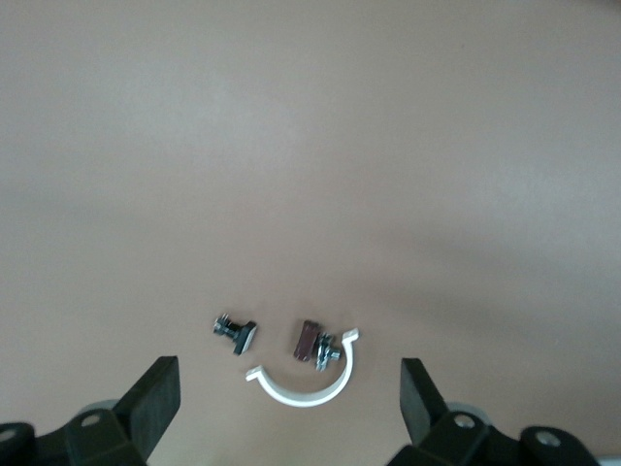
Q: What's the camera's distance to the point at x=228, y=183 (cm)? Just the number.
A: 58.8
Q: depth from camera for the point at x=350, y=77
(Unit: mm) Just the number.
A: 554
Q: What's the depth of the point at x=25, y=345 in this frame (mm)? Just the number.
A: 650
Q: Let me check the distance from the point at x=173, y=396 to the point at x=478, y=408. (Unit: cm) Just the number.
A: 63.1
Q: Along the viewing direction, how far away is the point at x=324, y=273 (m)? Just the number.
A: 0.605
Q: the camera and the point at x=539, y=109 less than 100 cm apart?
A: yes
